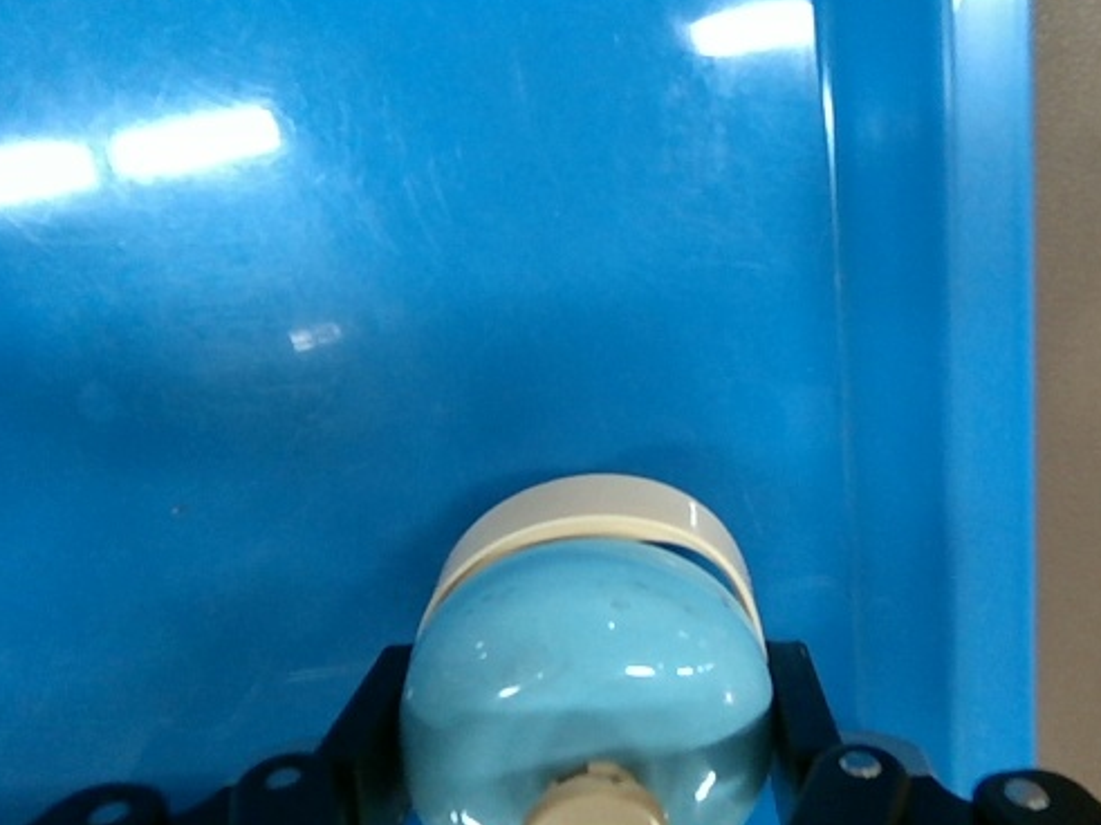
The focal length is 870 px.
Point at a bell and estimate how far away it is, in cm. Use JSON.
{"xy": [584, 716], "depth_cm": 11.4}
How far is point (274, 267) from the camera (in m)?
0.161
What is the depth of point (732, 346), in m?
0.163
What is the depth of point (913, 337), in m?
0.144
